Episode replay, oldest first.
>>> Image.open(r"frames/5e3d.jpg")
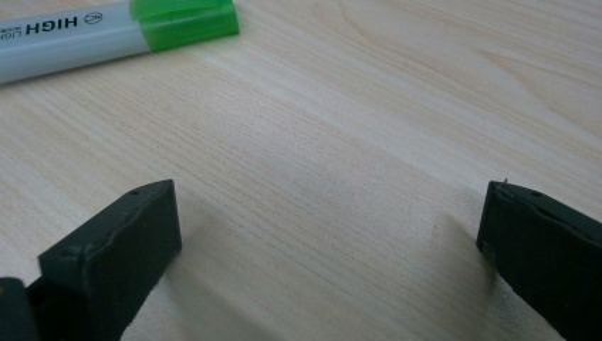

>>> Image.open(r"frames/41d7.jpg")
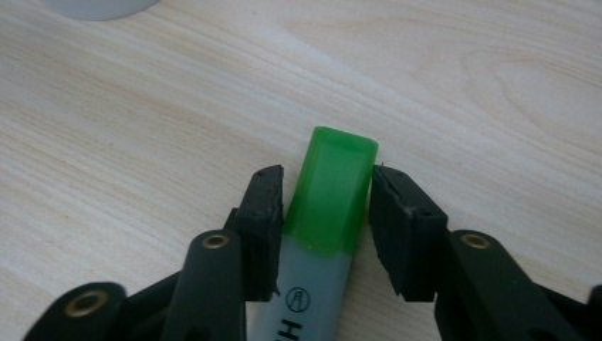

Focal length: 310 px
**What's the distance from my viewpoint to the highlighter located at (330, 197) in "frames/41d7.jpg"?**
90 mm.

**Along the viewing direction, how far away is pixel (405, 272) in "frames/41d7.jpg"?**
72 mm.

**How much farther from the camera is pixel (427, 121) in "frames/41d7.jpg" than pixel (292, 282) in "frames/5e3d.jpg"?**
29 mm.

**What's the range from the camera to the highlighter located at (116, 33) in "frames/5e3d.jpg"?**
124 mm.

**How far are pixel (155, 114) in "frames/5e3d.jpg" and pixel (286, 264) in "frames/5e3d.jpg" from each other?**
78 mm.

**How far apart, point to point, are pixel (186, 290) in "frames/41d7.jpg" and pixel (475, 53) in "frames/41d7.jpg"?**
140 mm.

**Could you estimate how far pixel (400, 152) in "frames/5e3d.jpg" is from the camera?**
114 mm.

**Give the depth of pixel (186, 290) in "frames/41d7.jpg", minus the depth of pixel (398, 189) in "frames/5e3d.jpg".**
-53 mm.

